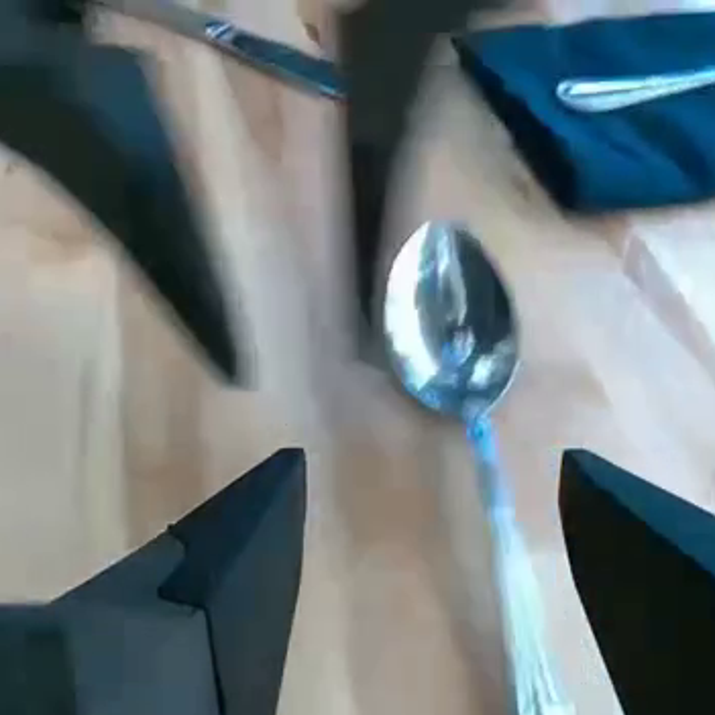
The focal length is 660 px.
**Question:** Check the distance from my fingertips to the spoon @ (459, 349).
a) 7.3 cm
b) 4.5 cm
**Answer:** a) 7.3 cm

